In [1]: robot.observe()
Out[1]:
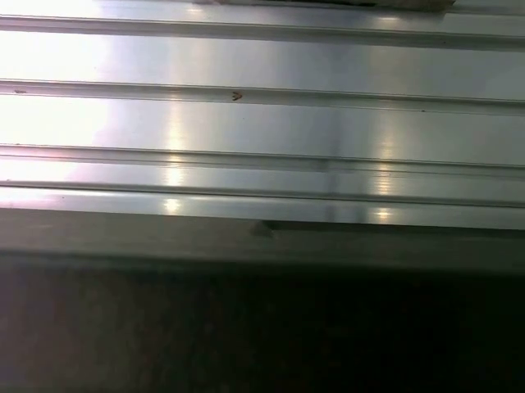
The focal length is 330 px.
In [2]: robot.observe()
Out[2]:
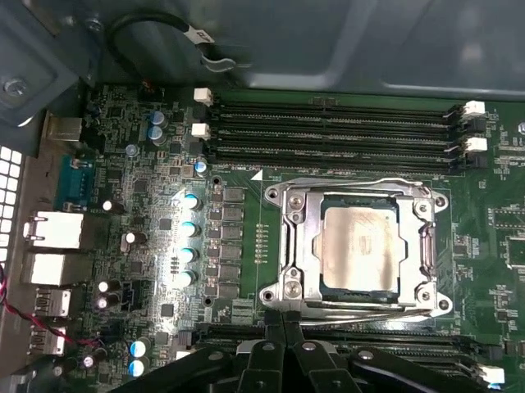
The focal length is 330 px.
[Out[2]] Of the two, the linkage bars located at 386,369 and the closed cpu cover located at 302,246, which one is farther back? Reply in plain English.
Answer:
From the camera's viewpoint, the farther of the linkage bars located at 386,369 and the closed cpu cover located at 302,246 is the closed cpu cover.
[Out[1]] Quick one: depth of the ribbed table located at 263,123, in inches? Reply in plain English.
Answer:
From the lens, the ribbed table located at 263,123 is about 8.0 in away.
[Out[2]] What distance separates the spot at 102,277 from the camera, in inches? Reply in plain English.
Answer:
Judging by eye, the spot at 102,277 is 6.9 in from the camera.
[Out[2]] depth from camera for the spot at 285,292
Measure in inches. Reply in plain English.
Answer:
The range from the camera to the spot at 285,292 is 6.7 in.
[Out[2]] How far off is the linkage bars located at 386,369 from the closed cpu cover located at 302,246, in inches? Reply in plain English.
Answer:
The closed cpu cover located at 302,246 and the linkage bars located at 386,369 sit about 3.2 in from each other.
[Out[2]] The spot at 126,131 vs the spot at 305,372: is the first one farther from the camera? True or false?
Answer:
True
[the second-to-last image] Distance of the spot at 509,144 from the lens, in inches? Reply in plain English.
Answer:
The estimated depth of the spot at 509,144 from the camera is 8.1 in.
